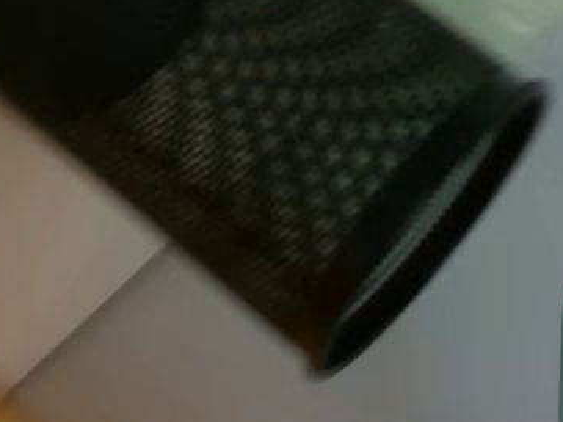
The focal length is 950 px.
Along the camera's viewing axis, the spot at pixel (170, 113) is 18.7 centimetres out.
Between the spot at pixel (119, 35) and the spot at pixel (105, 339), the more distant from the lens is the spot at pixel (105, 339).
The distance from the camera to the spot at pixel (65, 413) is 37.2 centimetres.
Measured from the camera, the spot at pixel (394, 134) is 17.0 centimetres away.
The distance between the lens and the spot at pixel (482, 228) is 40.0 centimetres.
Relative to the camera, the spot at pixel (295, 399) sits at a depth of 37.0 centimetres.
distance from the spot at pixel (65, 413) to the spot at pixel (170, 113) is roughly 21.6 centimetres
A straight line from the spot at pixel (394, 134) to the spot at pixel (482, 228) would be 23.9 centimetres long.
